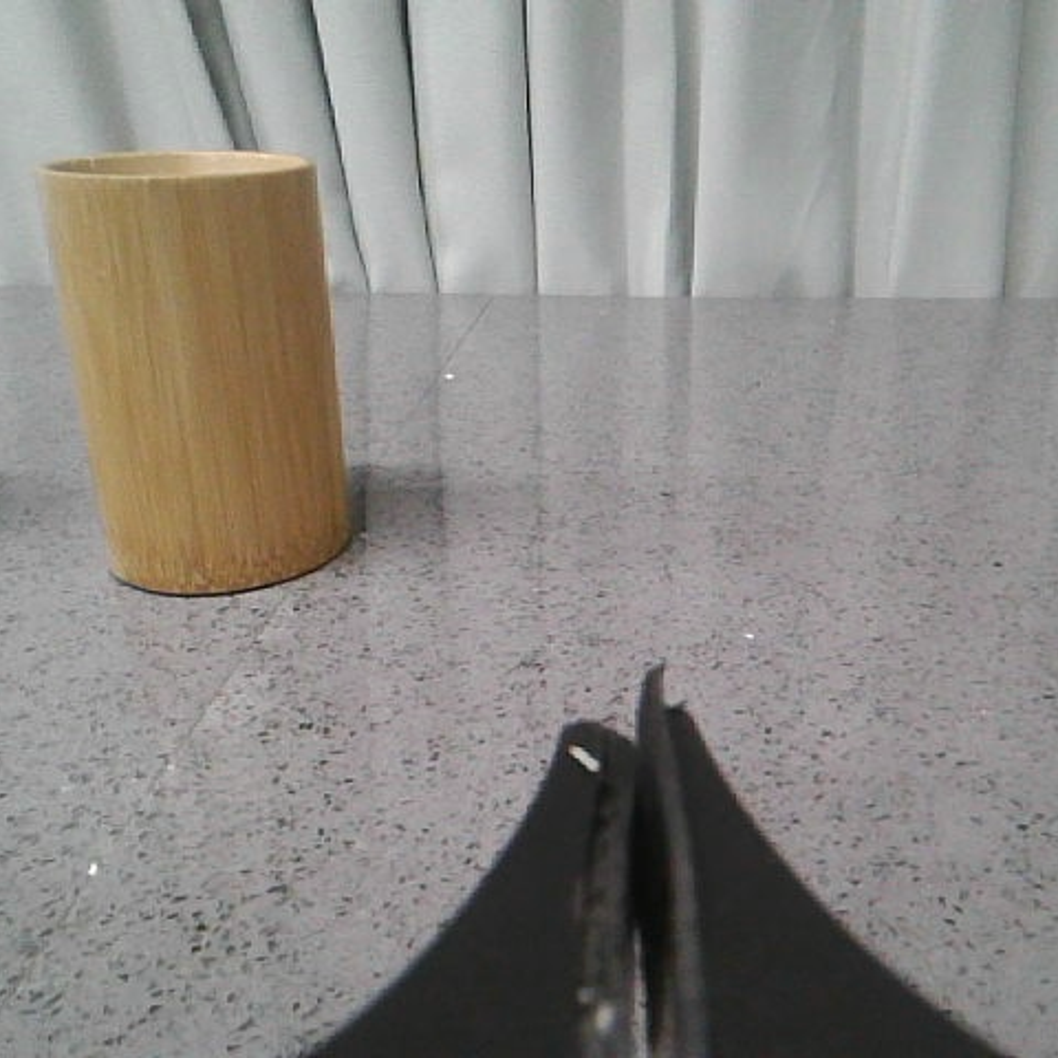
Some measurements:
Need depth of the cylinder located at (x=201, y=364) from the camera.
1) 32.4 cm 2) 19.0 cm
1)
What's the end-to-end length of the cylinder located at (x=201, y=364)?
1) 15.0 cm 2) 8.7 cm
1)
